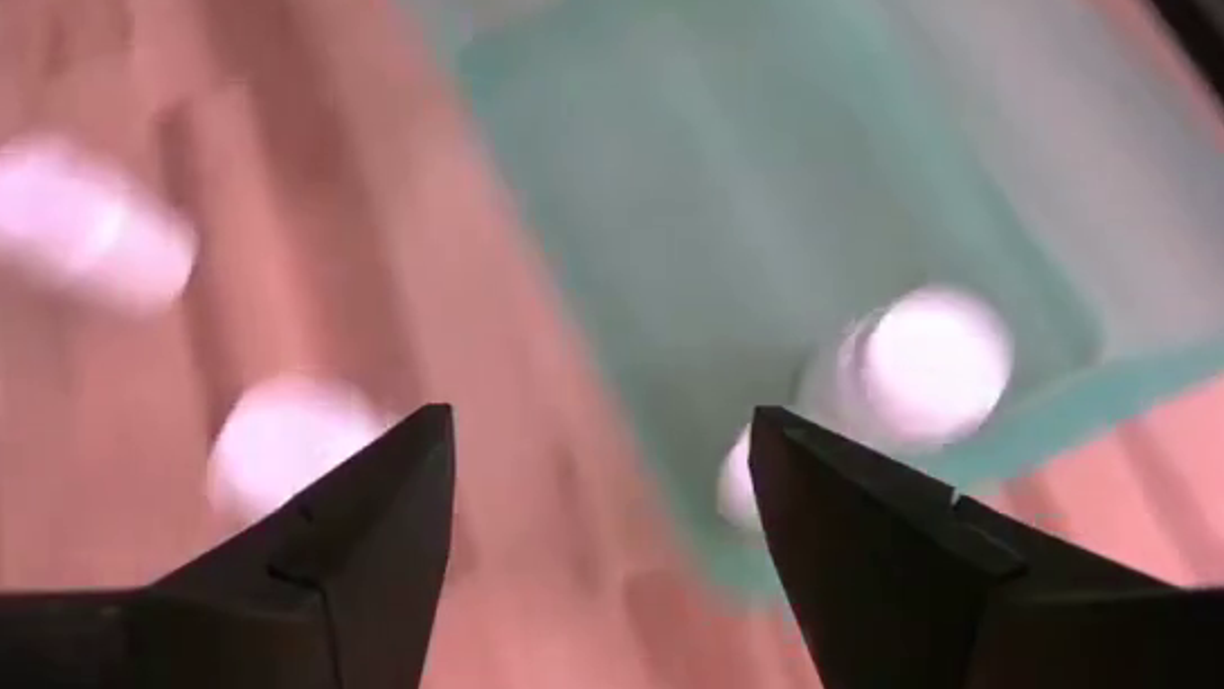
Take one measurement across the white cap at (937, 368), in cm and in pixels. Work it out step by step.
Actual size ~ 3.8 cm
Edges: (883, 314), (986, 417)
Size in the image = sqrt((986 - 883)**2 + (417 - 314)**2) = 146 px
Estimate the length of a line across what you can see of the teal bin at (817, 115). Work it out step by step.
Actual size ~ 24.2 cm
Edges: (557, 276), (1083, 4)
Size in the image = sqrt((1083 - 557)**2 + (276 - 4)**2) = 592 px
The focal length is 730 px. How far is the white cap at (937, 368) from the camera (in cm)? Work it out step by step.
Depth = focal length * actual size / size in the image = 730 * 3.8 / 146 = 19.0 cm
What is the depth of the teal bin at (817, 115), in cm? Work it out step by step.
Depth = focal length * actual size / size in the image = 730 * 24.2 / 592 = 29.8 cm
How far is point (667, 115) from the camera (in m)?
0.302
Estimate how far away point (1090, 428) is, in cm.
25.0
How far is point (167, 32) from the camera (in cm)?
34.5
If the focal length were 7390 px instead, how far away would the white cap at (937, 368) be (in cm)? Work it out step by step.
Depth = focal length * actual size / size in the image = 7390 * 3.8 / 146 = 192.3 cm
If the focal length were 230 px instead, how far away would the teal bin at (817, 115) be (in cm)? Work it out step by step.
Depth = focal length * actual size / size in the image = 230 * 24.2 / 592 = 9.4 cm
